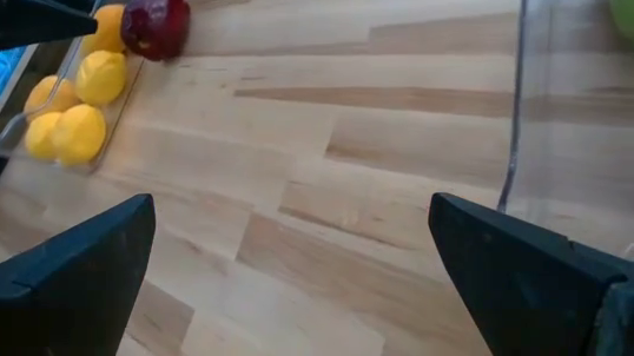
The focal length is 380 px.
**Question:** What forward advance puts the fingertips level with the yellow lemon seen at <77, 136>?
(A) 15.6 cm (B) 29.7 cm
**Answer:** (B) 29.7 cm

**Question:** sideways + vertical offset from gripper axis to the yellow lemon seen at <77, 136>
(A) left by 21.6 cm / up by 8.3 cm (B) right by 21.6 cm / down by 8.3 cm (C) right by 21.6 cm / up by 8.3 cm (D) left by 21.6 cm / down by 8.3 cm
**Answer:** (D) left by 21.6 cm / down by 8.3 cm

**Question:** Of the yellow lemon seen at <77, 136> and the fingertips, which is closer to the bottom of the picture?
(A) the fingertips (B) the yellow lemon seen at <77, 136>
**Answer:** (A) the fingertips

